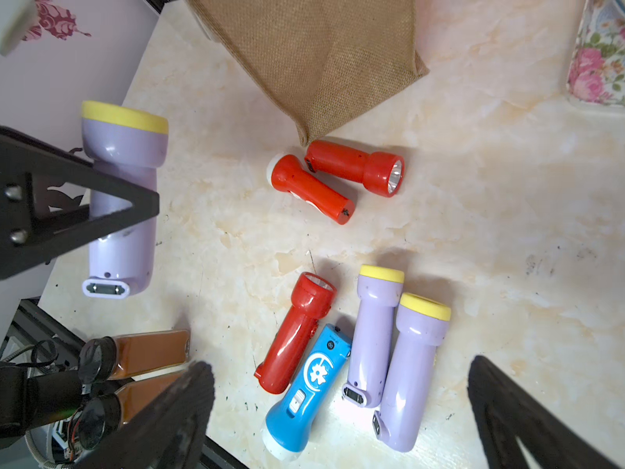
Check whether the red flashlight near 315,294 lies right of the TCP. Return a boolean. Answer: False
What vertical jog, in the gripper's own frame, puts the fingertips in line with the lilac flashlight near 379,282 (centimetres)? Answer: Down by 7.0 centimeters.
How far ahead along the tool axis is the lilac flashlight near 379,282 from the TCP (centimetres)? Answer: Approximately 14.0 centimeters.
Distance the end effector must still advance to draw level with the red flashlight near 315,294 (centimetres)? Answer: Approximately 15.2 centimeters.
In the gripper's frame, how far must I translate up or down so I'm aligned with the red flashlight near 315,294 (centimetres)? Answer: Down by 9.3 centimeters.
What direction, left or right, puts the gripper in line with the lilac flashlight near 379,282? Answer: Right.
